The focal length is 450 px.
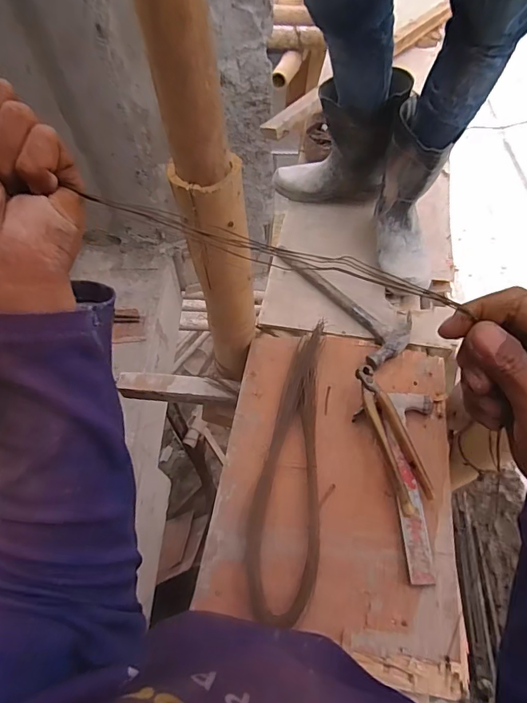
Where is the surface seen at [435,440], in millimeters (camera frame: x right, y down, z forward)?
(263, 136, 693)

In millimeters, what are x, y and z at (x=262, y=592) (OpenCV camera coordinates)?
(-1, 308, 580)

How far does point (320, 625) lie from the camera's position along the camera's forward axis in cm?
56.0

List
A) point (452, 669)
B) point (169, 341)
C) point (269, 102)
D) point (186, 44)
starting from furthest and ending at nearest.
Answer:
1. point (169, 341)
2. point (269, 102)
3. point (452, 669)
4. point (186, 44)

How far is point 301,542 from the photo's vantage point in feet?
2.014

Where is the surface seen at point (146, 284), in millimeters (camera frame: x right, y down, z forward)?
(-480, -275, 1857)

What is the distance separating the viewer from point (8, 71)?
50.21 inches

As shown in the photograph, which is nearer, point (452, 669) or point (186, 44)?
point (186, 44)

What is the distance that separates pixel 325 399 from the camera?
0.740 meters

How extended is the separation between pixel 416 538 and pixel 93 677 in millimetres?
455

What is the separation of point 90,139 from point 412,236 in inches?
45.85

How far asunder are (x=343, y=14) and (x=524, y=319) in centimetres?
53.4

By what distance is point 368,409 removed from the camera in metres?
0.689

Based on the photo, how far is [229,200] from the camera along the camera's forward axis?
0.543 meters

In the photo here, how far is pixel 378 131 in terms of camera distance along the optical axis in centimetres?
77.5

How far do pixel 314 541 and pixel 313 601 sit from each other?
72 mm

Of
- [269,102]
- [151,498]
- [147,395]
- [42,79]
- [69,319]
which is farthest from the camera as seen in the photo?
[151,498]

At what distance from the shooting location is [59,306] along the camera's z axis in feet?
0.817

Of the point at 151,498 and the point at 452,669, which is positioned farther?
the point at 151,498

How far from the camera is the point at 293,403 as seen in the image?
0.716 metres

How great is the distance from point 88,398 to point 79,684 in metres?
0.157

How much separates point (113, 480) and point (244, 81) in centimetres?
148.9

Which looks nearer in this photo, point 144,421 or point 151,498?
point 144,421
